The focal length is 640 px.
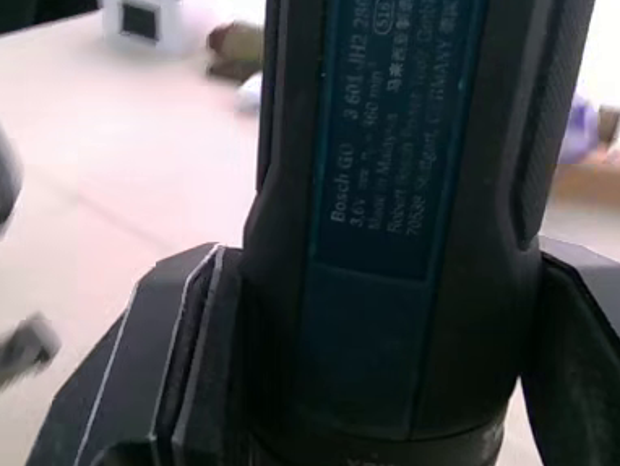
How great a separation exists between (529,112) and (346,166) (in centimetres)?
1.9

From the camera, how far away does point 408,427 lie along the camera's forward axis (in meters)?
0.077

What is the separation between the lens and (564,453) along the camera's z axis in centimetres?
7.5

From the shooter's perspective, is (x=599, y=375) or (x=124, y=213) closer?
(x=599, y=375)

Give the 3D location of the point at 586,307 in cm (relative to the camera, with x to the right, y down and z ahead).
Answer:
(3.0, 0.8, 7.1)

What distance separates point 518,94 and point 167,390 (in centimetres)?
4.5

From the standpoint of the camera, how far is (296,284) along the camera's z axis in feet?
0.241

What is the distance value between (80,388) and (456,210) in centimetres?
4.2

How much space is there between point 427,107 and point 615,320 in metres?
0.030

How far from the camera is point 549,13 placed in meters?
0.063

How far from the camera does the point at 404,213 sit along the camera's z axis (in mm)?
67

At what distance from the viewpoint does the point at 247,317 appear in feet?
0.260

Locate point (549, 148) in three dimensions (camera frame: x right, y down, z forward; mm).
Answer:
(25, -9, 68)

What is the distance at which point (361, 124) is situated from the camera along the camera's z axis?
6.6cm

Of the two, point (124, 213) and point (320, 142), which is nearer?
point (320, 142)

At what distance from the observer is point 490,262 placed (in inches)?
2.76

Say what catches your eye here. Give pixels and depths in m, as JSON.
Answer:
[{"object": "screwdriver", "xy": [416, 177], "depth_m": 0.066}]
